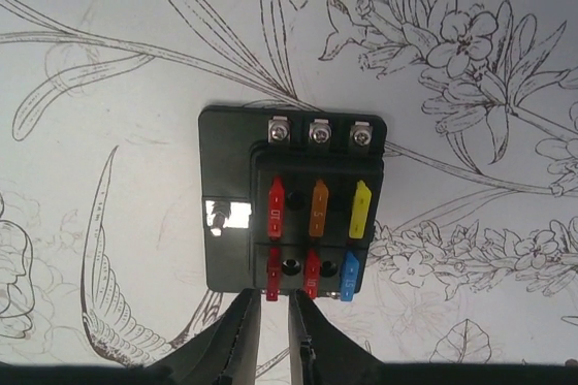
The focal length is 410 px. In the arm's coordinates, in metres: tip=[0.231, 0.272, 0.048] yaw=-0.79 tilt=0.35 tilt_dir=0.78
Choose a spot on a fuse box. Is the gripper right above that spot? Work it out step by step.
Fuse box: pixel (291, 178)
Where the gripper would land: (265, 277)
Offset right in the image ≈ 0.010 m
Offset up in the image ≈ 0.040 m
Image right, in the arm's axes = (cos(yaw), sin(yaw)) = (cos(-0.79), sin(-0.79)) = (0.704, -0.710)
Image up, in the arm's axes = (-sin(yaw), cos(yaw)) = (0.710, 0.704)
Move = offset right × image right + offset up × image up = 0.010 × (0.704, -0.710) + 0.040 × (0.710, 0.704) = (0.035, 0.021) m
New position = tip + move = (0.231, 0.272) + (0.035, 0.021) = (0.266, 0.293) m
Length of the move = √(0.035² + 0.021²) = 0.041 m
Lined up (within 0.02 m)? 0.041 ≥ 0.02, so no
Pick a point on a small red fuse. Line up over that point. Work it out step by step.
Small red fuse: pixel (275, 253)
Where the gripper would land: (265, 277)
Offset right in the image ≈ 0.003 m
Offset up in the image ≈ 0.008 m
Image right, in the arm's axes = (cos(yaw), sin(yaw)) = (cos(-0.79), sin(-0.79)) = (0.704, -0.710)
Image up, in the arm's axes = (-sin(yaw), cos(yaw)) = (0.710, 0.704)
Move = offset right × image right + offset up × image up = 0.003 × (0.704, -0.710) + 0.008 × (0.710, 0.704) = (0.008, 0.004) m
New position = tip + move = (0.231, 0.272) + (0.008, 0.004) = (0.239, 0.276) m
Length of the move = √(0.008² + 0.004²) = 0.009 m
Lined up before moving (within 0.02 m)? 0.009 < 0.02, so yes
